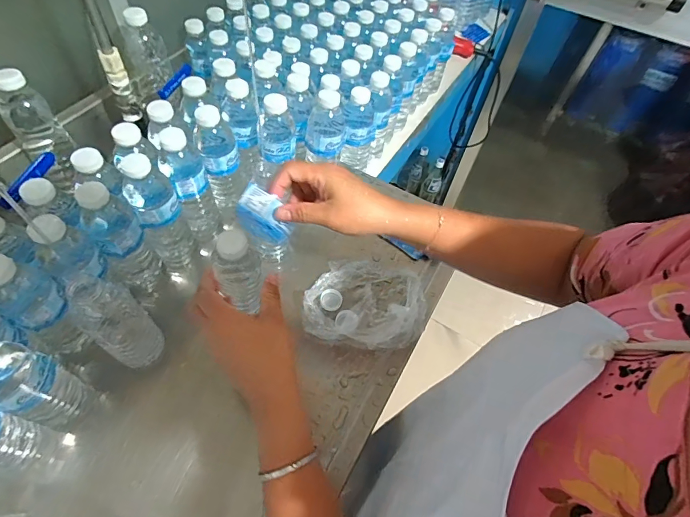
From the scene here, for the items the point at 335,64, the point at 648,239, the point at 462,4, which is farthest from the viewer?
the point at 462,4

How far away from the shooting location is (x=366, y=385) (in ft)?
1.640

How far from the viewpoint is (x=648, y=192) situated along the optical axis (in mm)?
1916

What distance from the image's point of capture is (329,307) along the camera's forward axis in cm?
56.4

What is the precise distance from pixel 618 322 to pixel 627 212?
2.132 m

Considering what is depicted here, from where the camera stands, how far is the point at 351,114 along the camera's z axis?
700mm

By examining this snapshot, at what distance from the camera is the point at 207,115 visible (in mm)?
514

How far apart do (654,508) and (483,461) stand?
0.077 metres

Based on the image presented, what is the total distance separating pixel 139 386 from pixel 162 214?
231 mm

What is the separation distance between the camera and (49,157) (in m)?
0.464

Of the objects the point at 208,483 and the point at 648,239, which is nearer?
the point at 648,239

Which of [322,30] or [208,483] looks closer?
[208,483]

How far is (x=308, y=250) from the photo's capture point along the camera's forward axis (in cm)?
61.1

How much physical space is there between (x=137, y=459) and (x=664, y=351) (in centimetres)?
50.9

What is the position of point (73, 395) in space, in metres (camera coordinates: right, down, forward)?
(-0.325, 0.163, 0.458)

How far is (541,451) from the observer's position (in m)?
0.222

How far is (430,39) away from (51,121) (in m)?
0.678

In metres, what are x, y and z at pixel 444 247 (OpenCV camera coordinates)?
(0.104, -0.012, 0.409)

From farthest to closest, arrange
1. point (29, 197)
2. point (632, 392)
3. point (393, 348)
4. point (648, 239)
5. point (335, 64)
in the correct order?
point (335, 64), point (393, 348), point (29, 197), point (648, 239), point (632, 392)

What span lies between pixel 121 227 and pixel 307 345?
0.910ft

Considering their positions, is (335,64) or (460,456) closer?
(460,456)

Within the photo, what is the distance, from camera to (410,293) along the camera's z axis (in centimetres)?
57.3

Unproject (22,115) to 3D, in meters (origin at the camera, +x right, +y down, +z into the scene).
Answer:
(-0.409, -0.181, 0.492)
